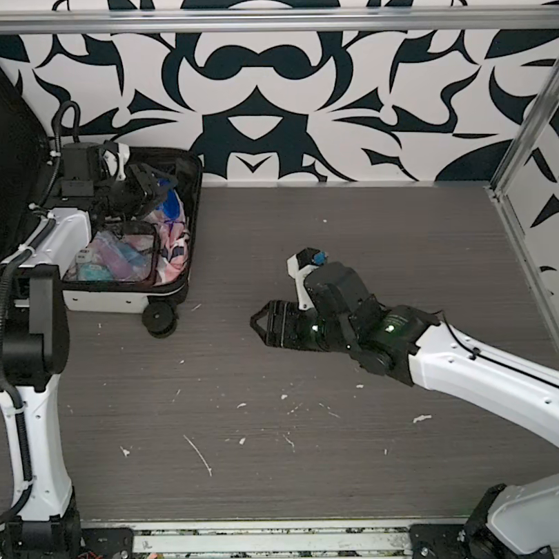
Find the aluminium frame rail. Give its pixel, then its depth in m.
(555, 17), 0.966 m
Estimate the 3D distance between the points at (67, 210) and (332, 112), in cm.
65.2
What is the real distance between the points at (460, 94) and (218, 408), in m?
0.815
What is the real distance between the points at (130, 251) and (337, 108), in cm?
53.8
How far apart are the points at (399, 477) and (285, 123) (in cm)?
73.2
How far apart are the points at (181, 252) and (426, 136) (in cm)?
62.4
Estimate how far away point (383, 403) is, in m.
0.904
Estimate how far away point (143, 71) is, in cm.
106.1
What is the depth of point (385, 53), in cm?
103.1
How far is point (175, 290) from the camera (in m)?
0.959
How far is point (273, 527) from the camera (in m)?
0.788
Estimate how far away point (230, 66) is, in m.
1.062
